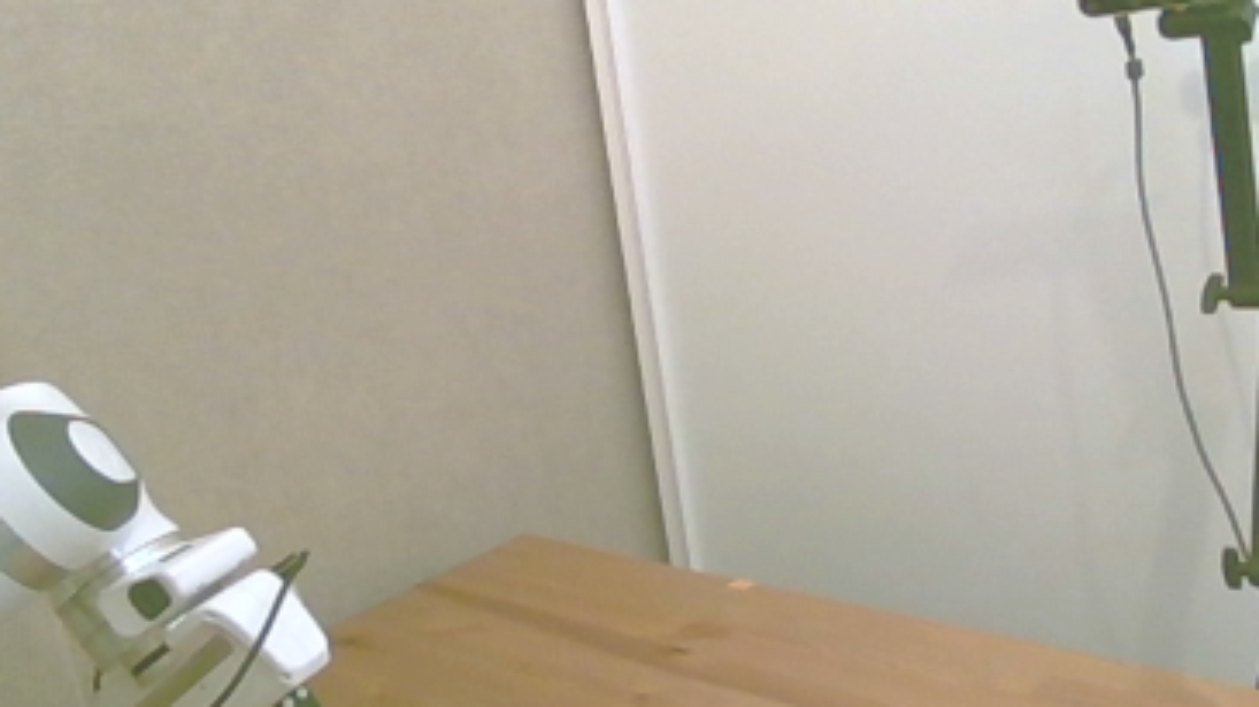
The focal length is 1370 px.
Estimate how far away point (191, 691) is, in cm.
84.4
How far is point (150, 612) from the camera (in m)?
0.808
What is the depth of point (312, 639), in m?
0.815
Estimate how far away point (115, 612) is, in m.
0.815
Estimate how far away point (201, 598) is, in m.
0.798
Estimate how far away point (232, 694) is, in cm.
82.6
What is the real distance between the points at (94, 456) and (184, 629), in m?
0.116
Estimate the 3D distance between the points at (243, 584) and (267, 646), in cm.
4.3
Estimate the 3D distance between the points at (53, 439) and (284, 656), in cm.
17.6
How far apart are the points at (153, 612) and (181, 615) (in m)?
0.016
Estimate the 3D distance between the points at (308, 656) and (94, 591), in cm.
13.7
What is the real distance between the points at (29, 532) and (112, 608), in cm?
9.5
